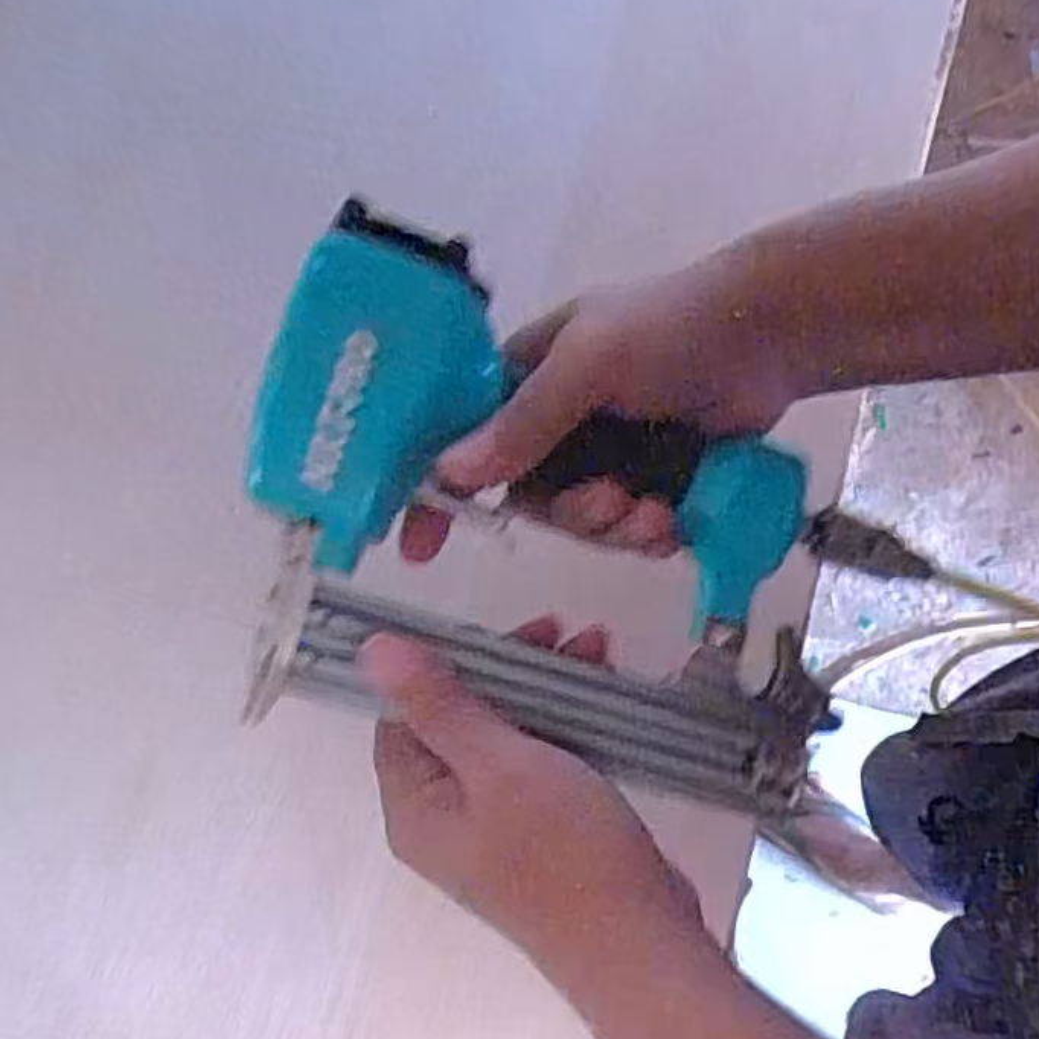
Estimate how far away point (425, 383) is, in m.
0.323
